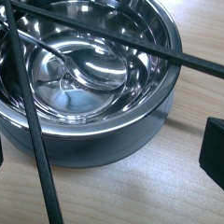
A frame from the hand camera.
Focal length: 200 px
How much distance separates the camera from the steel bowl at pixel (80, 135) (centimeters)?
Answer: 10.5 cm.
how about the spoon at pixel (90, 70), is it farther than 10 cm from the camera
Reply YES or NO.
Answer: YES.
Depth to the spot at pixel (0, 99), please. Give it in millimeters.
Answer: 106 mm.
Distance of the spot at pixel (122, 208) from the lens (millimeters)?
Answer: 138 mm.
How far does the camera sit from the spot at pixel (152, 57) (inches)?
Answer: 5.7 in.
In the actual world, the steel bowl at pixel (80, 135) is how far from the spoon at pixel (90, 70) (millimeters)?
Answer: 70 mm.
